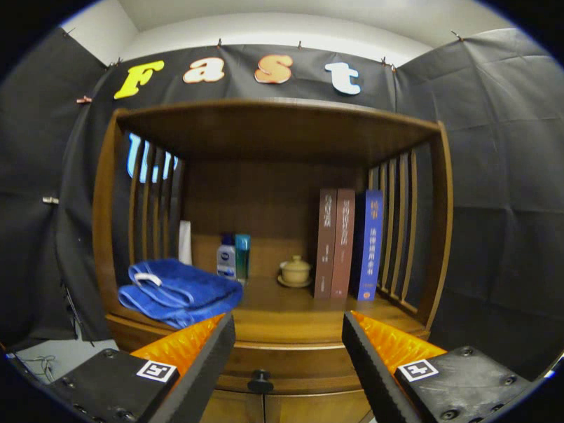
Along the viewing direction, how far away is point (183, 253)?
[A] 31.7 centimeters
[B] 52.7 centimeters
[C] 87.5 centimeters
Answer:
[B]
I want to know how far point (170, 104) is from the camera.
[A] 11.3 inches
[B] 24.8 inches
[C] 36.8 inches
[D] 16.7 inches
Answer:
[A]
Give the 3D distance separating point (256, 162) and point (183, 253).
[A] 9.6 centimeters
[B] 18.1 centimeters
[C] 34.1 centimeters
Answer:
[C]
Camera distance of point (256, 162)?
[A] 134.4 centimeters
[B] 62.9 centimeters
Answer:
[B]
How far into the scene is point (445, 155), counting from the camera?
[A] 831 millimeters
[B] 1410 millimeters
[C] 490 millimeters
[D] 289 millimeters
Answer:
[D]
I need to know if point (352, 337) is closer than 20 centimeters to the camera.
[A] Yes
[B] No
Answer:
[A]
